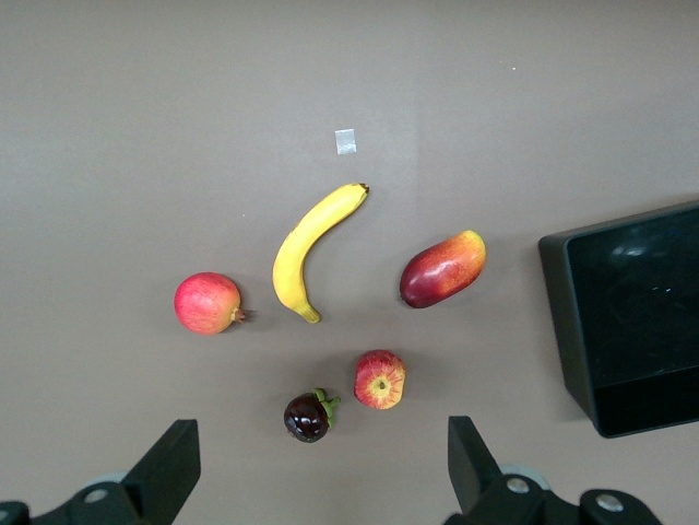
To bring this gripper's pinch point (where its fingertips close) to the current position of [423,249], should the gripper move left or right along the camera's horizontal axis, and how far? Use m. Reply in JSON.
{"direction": "right", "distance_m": 0.102}

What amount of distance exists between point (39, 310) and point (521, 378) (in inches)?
26.01

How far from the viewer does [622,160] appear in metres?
0.536

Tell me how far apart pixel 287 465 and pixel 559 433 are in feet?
1.251

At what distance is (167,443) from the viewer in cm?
13.1

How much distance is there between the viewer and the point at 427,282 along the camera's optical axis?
50.2 cm

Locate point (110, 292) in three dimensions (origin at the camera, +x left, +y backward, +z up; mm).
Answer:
(325, -565, -34)

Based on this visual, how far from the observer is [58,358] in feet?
1.895

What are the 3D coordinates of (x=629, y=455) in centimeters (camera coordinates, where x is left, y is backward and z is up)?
(-38.6, -58.5, -26.2)

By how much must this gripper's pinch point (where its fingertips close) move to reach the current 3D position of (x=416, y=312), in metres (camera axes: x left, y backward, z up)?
(-0.095, -0.399, 0.003)

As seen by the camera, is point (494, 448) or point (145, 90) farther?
point (494, 448)

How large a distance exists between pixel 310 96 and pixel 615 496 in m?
0.522

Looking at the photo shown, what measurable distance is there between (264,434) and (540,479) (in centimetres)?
39.1

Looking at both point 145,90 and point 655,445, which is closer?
point 145,90

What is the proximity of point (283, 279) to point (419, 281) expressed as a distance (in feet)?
0.549

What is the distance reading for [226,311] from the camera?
20.27 inches

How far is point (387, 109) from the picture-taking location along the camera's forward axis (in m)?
0.532

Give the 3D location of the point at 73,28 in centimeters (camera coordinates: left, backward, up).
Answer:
(34.8, -52.4, 29.7)

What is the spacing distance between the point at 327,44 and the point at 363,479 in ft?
1.909

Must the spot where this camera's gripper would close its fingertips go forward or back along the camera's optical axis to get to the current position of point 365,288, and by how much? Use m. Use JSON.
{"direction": "forward", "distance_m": 0.396}

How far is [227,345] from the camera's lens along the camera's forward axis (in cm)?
57.2

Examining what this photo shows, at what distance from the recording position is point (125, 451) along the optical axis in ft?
1.946

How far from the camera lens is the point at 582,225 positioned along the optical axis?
1.796 ft

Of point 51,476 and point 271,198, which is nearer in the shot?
point 271,198

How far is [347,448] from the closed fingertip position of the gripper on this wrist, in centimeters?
46.5
